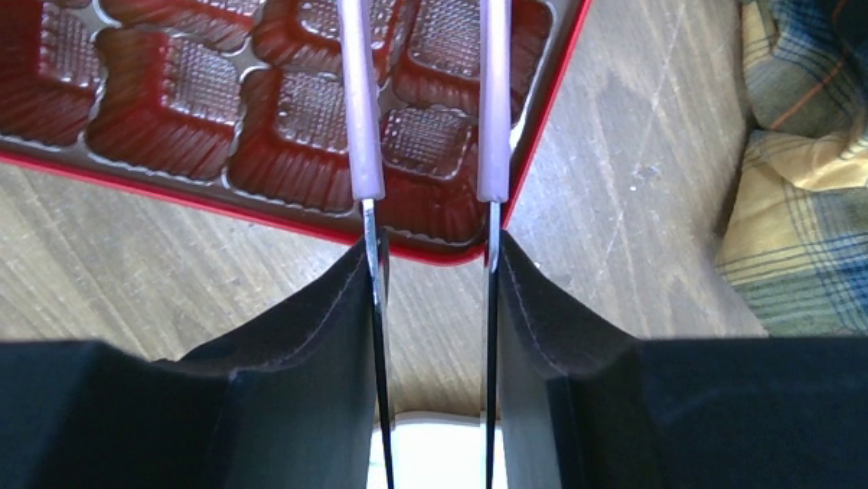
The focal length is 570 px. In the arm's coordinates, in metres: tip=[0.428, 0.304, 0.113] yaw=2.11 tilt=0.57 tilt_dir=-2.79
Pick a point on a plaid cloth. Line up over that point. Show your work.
Plaid cloth: at (818, 78)
Spot straight below the gripper: (421, 156)
Offset right in the image: about 0.151 m
Offset up in the image: about 0.030 m
Image right, in the arm's axes = (cos(yaw), sin(yaw)) = (cos(2.11), sin(2.11)) = (-0.513, 0.858)
Image up, in the arm's axes = (-sin(yaw), cos(yaw)) = (-0.858, -0.513)
Move = offset right * image right + offset up * image up = 0.151 * (-0.513, 0.858) + 0.030 * (-0.858, -0.513) = (-0.103, 0.114) m
Target = tip + move = (0.428, 0.304) + (-0.103, 0.114) = (0.325, 0.418) m
Length of the move = sqrt((-0.103)^2 + 0.114^2) = 0.154 m
Already lined up (within 0.02 m)? 0.154 >= 0.02, so no
